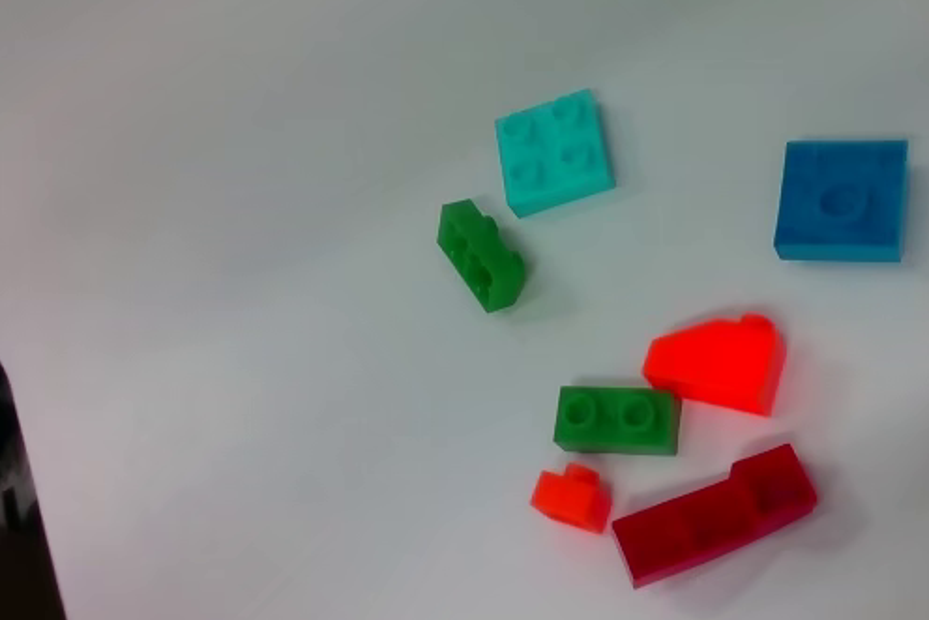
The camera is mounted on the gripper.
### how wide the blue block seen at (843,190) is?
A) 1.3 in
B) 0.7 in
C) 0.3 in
A

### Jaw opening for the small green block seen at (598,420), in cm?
1.7 cm

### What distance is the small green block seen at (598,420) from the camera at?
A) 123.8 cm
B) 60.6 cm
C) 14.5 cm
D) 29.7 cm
D

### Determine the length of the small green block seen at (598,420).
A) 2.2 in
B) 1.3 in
B

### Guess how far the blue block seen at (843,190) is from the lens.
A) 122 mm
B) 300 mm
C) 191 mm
B

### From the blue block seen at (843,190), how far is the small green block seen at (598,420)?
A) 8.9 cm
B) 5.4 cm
A

